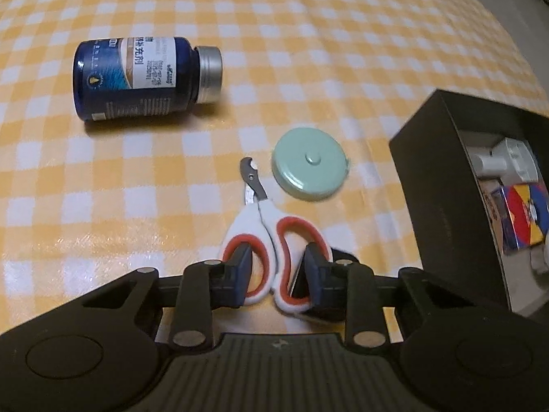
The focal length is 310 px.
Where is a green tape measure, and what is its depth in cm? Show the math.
Pixel: (311, 168)
Opposite edges: (281, 137), (336, 192)
Size in the image = √((336 − 281)² + (192 − 137)²) = 78 px
True size ≈ 5.1 cm
Distance = focal length × true size ÷ size in the image = 310 × 5.1 ÷ 78 = 20.3 cm
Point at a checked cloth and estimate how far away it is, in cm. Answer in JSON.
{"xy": [321, 15], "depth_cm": 29.6}
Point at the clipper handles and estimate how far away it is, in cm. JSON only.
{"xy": [276, 240], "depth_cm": 16.6}
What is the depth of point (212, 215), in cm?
17.4
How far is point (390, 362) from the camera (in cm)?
5.4
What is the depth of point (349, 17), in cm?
30.6
